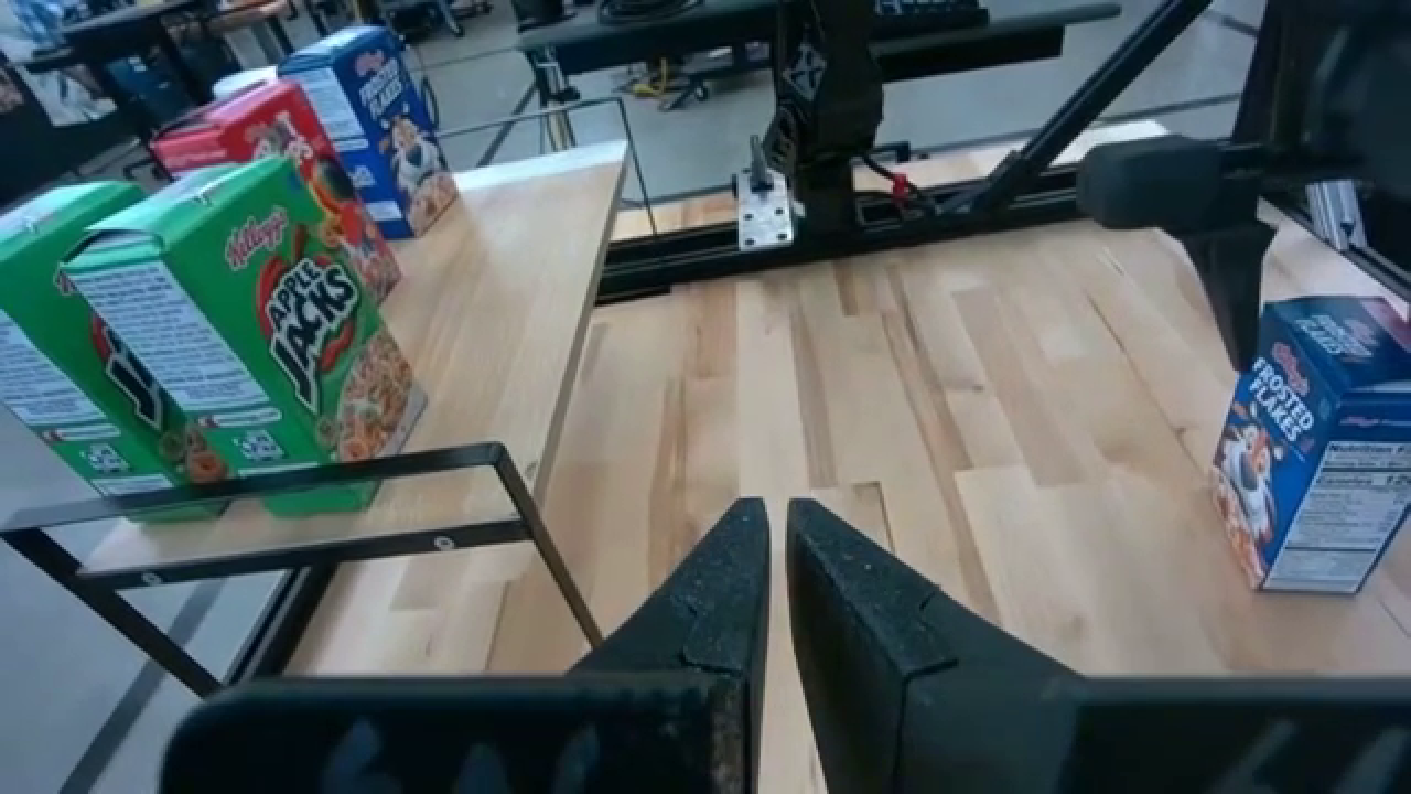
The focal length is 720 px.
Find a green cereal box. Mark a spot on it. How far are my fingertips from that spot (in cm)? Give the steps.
Where the fingertips would meet: at (778, 528), depth ≈ 11.0 cm
Green cereal box: at (208, 272), depth ≈ 22.4 cm
Forward = object depth - fingertip depth = 22.4 - 11.0 = 11.4 cm
Right of the fingertips ≈ -17.0 cm
Down from the fingertips ≈ -6.1 cm
Straight-line distance = √(forward² + right² + down²) = √(11.4² + (-17.0)² + (-6.1)²) = 21.4 cm
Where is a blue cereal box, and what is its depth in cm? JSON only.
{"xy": [1310, 473], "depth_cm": 29.0}
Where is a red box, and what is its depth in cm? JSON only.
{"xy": [252, 124], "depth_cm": 34.4}
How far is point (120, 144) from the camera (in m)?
4.622
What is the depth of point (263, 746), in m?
0.036
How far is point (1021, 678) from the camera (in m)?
0.056
